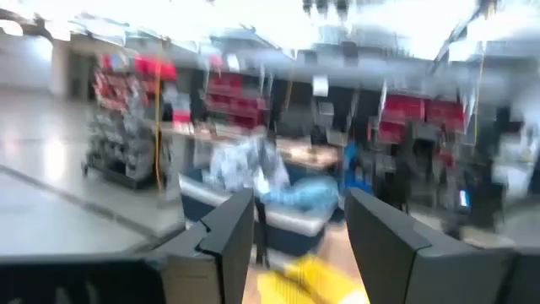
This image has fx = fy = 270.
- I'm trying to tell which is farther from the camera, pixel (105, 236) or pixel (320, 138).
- pixel (320, 138)
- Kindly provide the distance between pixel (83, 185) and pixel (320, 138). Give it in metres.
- approx. 2.45 metres
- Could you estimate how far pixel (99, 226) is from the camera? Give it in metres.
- approx. 2.05 metres
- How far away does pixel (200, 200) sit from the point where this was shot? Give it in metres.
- approx. 0.49 metres
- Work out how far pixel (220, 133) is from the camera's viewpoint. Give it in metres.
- approx. 2.48 metres
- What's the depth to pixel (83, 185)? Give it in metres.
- approx. 2.78 metres
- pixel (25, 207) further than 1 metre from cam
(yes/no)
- yes
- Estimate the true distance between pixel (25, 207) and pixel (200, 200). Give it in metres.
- approx. 2.51 metres
